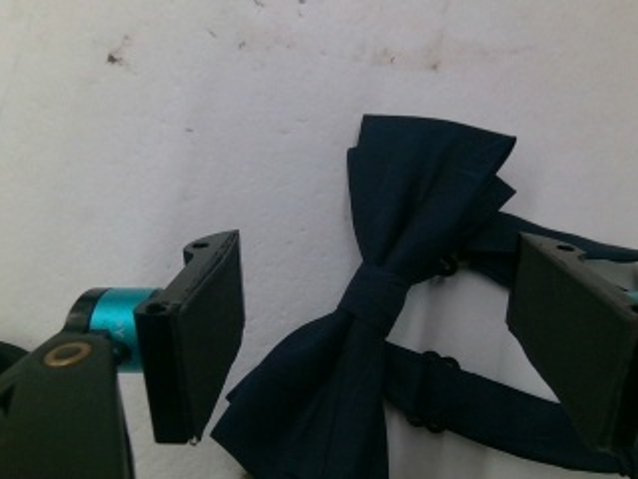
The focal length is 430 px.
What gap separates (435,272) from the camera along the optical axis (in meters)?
0.13

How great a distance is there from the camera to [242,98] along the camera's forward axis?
158 millimetres

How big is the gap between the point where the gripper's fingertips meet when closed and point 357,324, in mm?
18

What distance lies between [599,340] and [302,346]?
0.255ft

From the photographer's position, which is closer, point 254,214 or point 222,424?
point 222,424

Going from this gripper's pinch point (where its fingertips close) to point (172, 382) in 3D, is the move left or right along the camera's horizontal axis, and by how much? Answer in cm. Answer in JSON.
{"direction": "left", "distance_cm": 3.8}

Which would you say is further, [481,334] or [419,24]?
[419,24]

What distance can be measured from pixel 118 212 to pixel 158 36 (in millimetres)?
69

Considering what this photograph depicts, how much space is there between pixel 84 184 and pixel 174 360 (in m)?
0.12

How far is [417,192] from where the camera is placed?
5.18 inches

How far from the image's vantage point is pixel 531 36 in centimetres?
14.8

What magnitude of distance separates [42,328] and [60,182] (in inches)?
2.06

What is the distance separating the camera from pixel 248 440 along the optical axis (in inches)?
4.97

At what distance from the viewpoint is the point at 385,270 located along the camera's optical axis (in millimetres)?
122

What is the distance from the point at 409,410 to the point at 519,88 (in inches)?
4.41

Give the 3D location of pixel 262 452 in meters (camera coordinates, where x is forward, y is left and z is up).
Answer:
(0.126, 0.016, -0.062)

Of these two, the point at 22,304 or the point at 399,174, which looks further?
the point at 22,304

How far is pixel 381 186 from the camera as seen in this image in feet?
0.44

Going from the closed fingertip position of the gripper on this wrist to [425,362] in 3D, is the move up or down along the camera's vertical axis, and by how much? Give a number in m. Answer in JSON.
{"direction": "down", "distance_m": 0.030}

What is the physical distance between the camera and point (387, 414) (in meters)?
0.13

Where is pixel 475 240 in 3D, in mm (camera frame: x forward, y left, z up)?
(129, -47, 0)

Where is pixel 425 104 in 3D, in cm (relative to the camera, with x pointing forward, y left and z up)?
(14.9, -3.7, 4.7)

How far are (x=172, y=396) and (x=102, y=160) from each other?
118 millimetres

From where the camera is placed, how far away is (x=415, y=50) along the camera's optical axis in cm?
15.2

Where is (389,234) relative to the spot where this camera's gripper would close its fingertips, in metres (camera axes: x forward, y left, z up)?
(0.015, -0.007, 0.009)
